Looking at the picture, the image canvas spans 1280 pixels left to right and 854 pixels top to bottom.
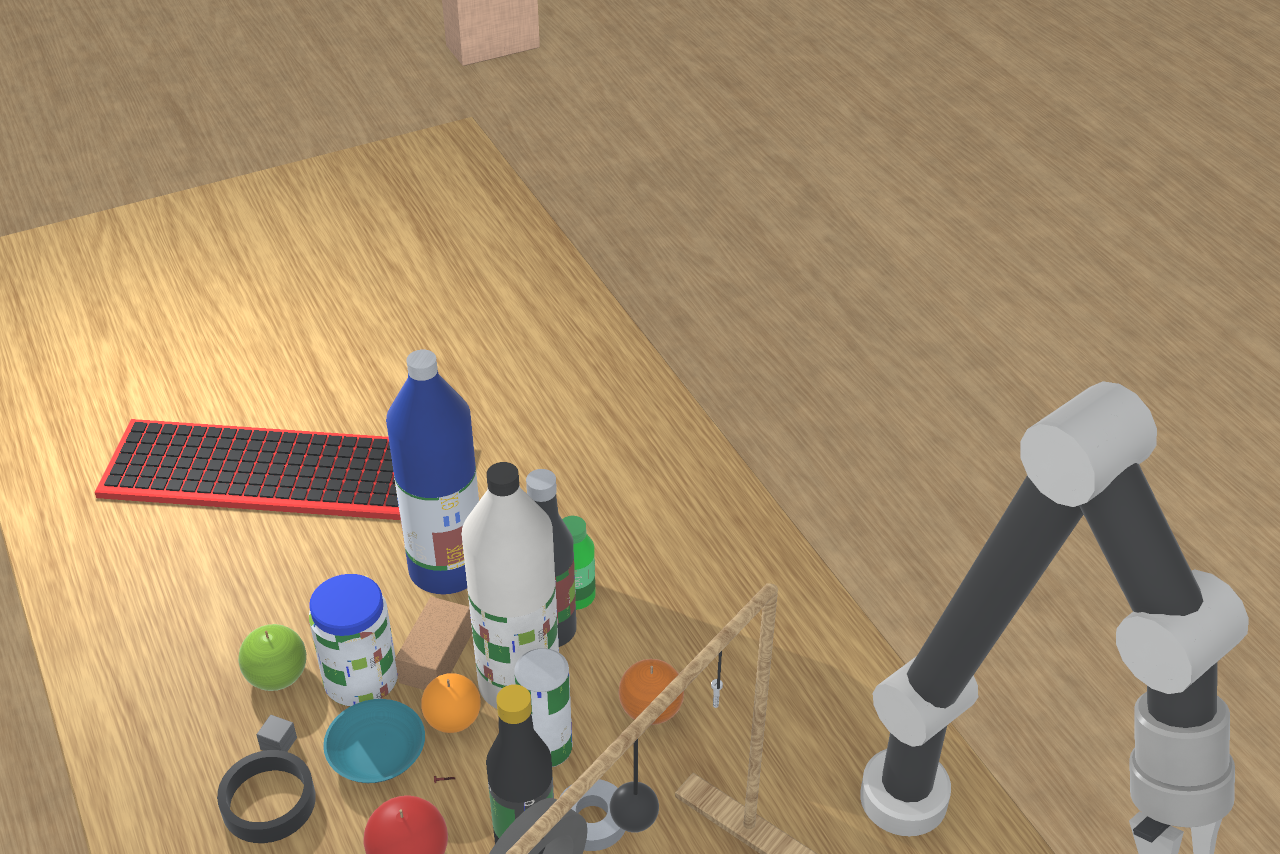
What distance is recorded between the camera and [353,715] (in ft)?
5.25

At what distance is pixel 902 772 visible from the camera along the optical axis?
1475 mm

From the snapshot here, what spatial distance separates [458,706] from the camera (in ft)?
5.15

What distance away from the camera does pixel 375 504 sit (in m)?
1.82

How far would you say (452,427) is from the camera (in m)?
1.59

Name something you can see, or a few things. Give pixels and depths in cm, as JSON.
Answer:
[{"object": "bowl", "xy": [374, 740], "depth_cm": 159.2}, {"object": "bottle", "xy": [508, 579], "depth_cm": 147.9}]

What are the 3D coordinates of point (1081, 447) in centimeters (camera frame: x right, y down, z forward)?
(30.6, 1.4, 107.0)

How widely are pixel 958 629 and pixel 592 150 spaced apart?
8.822 ft

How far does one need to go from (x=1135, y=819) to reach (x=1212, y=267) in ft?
8.27

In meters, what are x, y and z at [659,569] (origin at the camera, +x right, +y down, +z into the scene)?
(0.022, 0.164, 1.771)

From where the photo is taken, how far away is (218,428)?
6.291ft

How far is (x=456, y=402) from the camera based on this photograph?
5.243 ft

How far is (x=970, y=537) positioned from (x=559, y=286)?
108.9 centimetres

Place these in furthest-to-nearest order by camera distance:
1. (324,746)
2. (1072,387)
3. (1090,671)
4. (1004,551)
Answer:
1. (1072,387)
2. (1090,671)
3. (324,746)
4. (1004,551)

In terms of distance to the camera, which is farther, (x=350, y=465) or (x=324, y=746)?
(x=350, y=465)

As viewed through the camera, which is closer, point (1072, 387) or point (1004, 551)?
point (1004, 551)

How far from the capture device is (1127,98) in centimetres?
400.6

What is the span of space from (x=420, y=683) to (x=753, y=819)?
0.39 metres
